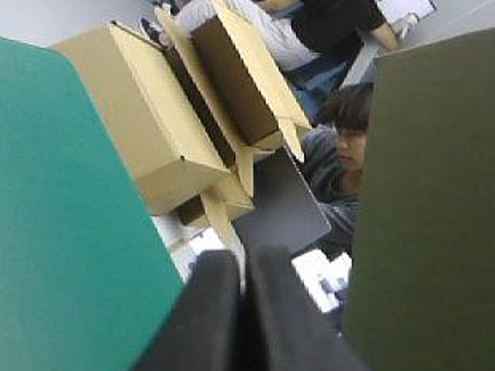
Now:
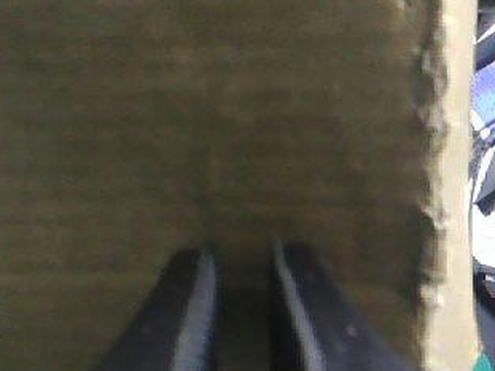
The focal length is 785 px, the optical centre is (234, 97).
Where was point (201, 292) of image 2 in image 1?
on the gripper
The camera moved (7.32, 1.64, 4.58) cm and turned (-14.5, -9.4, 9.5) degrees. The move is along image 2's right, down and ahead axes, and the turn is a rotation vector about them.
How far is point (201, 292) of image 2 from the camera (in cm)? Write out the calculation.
Match in image 1: it moves with the camera, so can't triangulate
Depth by eye ≈ 10.0 cm
